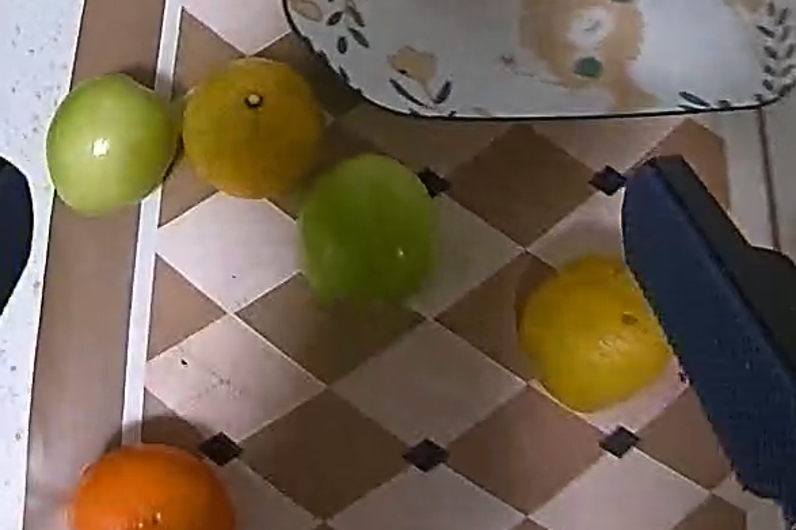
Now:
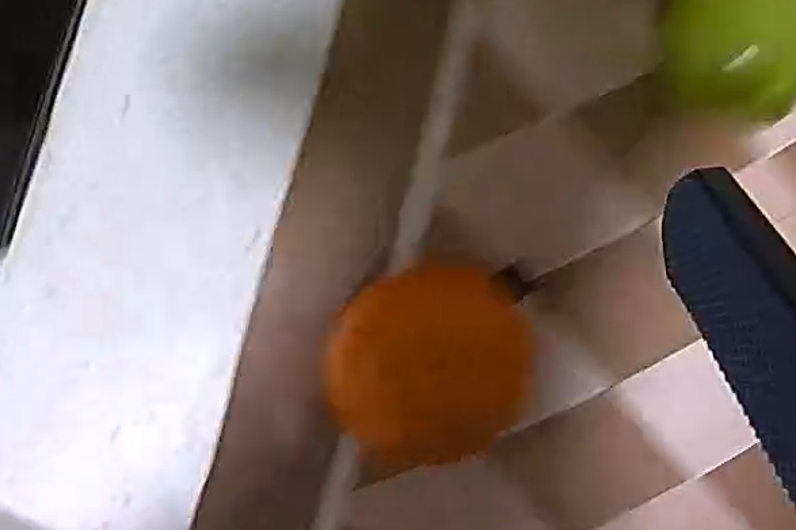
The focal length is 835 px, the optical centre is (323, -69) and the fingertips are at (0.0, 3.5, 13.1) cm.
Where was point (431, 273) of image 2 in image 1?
[148, 449]
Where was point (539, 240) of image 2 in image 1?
[234, 414]
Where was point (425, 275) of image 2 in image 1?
[141, 452]
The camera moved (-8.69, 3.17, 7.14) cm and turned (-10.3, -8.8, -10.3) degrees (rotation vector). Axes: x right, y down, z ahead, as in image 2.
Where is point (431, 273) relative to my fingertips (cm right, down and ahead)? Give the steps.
Same point in image 1: (148, 449)
Lens distortion: too large to triangulate
Depth ≈ 22.0 cm
Right of the camera ≈ 3.1 cm
Down from the camera ≈ 9.6 cm
Offset = (right, down, depth) - fingertips = (3.1, 9.6, 22.0) - (0.0, 3.5, 13.1) = (3.1, 6.1, 8.9) cm
Between the fingers? no
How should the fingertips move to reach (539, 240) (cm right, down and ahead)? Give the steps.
Same point in image 1: (234, 414)
Lens distortion: too large to triangulate
Depth ≈ 25.2 cm
Right of the camera ≈ 7.0 cm
Down from the camera ≈ 10.0 cm
Offset = (right, down, depth) - fingertips = (7.0, 10.0, 25.2) - (0.0, 3.5, 13.1) = (7.0, 6.5, 12.1) cm
Between the fingers? no
